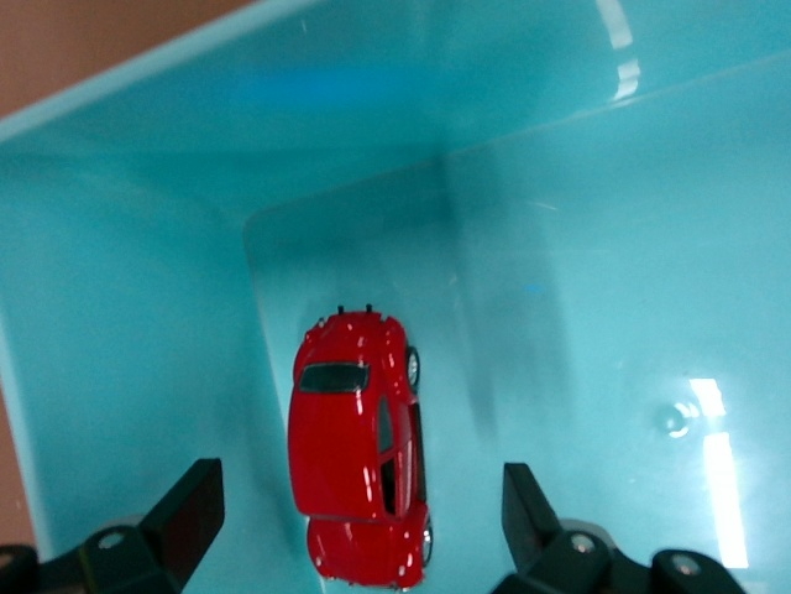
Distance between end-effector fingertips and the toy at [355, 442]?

The separation between the fingertips and the toy at [355, 442] measures 0.5 in.

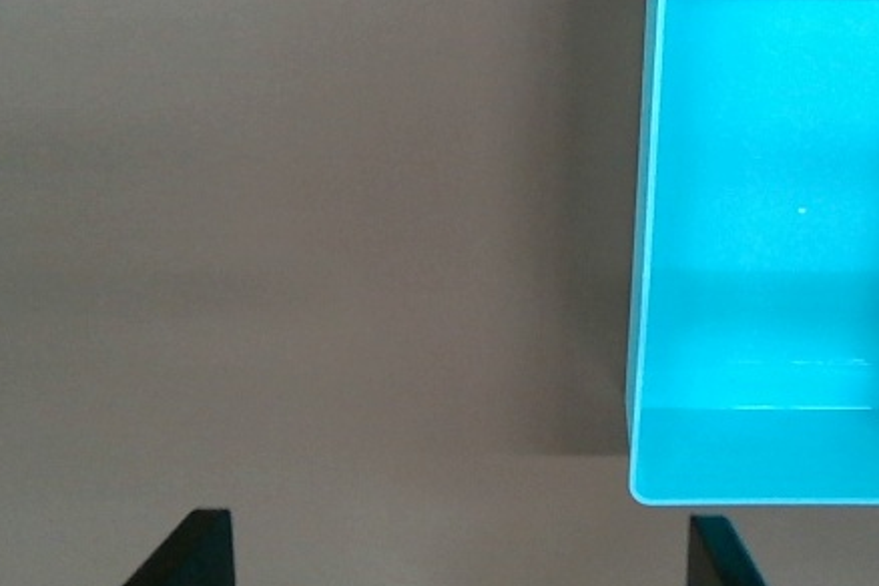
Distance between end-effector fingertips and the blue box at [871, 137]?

The separation between the fingertips and the blue box at [871, 137] measures 17.0 in.

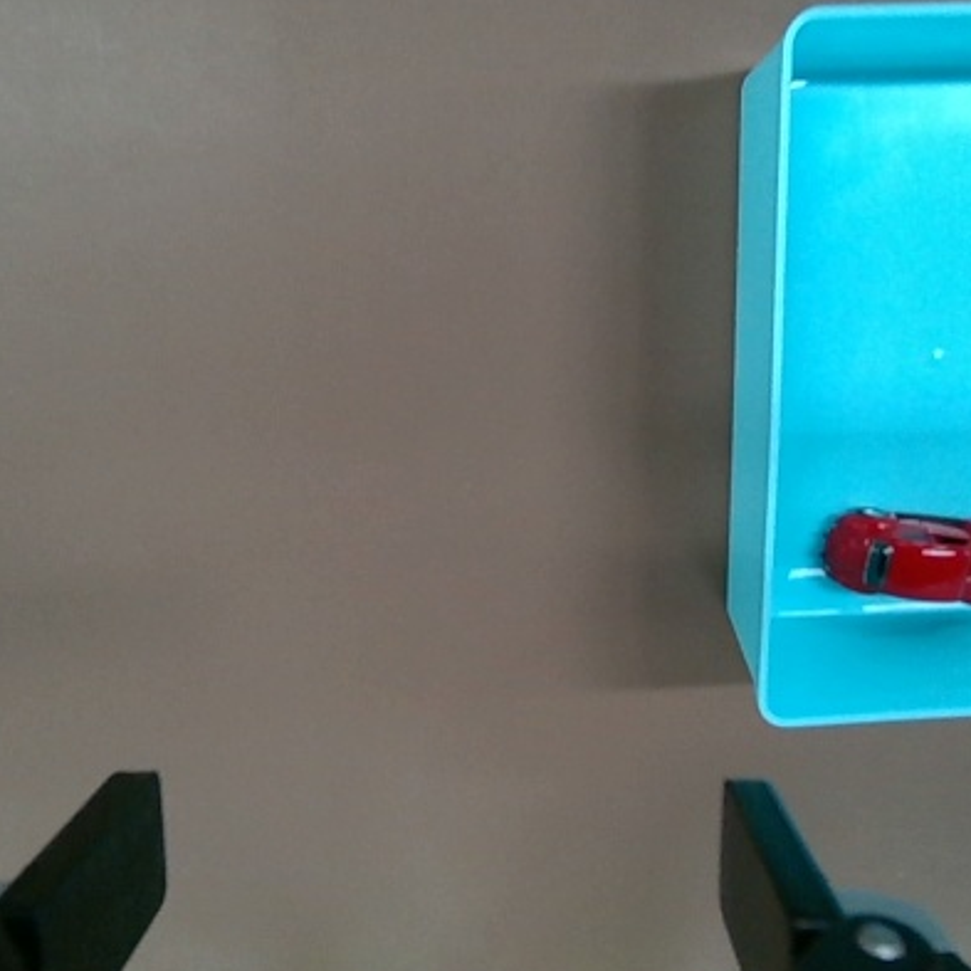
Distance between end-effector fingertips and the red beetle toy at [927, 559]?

The separation between the fingertips and the red beetle toy at [927, 559] measures 15.5 in.

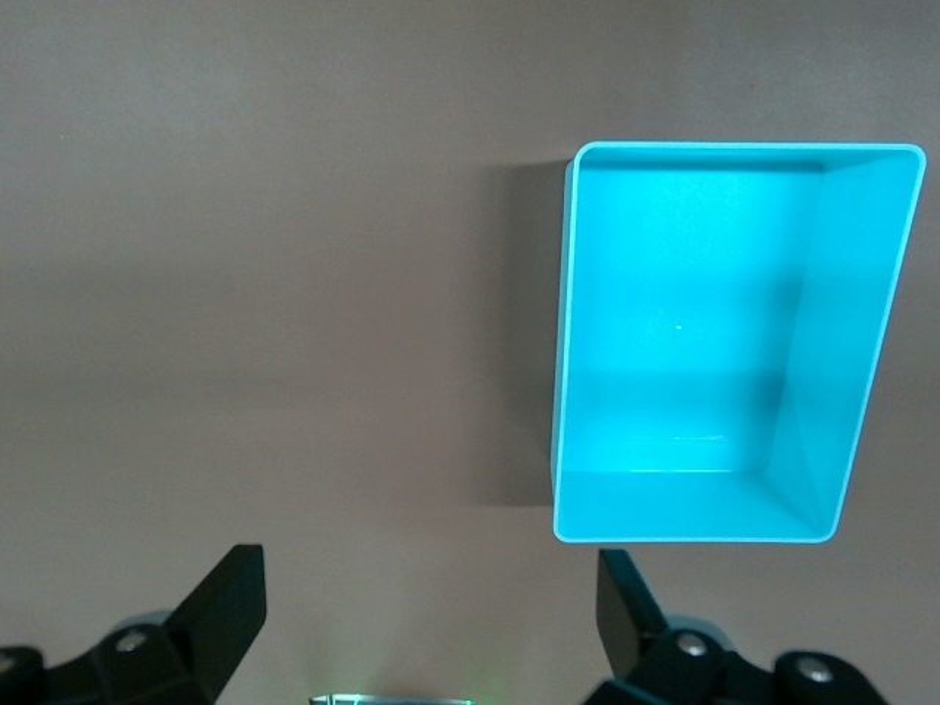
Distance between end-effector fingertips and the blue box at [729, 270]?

The separation between the fingertips and the blue box at [729, 270] measures 17.1 in.

